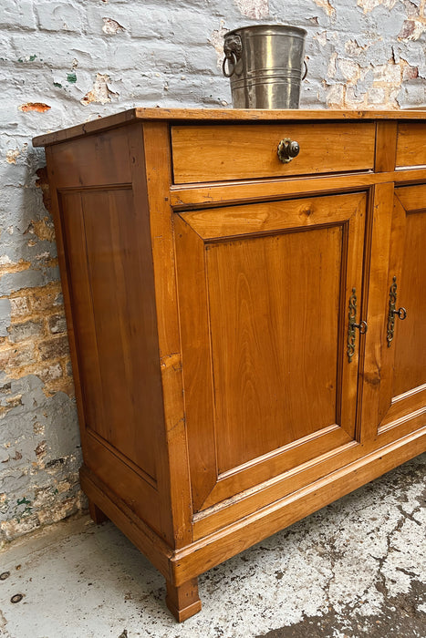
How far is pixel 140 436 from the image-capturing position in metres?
1.42

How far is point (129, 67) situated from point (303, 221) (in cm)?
86

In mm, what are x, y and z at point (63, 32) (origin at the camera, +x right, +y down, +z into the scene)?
(-463, -887, 1588)

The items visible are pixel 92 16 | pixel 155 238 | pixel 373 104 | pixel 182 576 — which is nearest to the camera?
pixel 155 238

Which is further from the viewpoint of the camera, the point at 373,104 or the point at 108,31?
the point at 373,104

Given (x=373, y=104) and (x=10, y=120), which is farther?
(x=373, y=104)

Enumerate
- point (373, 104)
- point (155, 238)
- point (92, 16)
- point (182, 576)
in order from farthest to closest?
1. point (373, 104)
2. point (92, 16)
3. point (182, 576)
4. point (155, 238)

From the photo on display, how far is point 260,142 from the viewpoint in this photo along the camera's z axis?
4.12 ft

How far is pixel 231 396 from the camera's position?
1381 mm

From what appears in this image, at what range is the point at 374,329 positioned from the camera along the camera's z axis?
1.64 m

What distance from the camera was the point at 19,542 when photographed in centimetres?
174

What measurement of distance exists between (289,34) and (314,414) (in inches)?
44.3

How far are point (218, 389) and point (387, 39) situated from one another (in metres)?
2.02

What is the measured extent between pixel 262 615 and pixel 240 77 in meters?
1.55

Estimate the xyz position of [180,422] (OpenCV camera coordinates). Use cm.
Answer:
(-8, 26, 127)

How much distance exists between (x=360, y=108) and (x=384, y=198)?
3.56 feet

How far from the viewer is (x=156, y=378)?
125cm

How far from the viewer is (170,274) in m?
1.17

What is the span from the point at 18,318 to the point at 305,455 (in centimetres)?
100

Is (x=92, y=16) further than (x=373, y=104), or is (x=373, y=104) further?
(x=373, y=104)

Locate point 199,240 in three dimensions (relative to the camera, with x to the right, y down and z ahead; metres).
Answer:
(-0.03, -0.19, 1.22)

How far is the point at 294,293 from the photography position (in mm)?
1438

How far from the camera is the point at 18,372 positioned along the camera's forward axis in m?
1.68
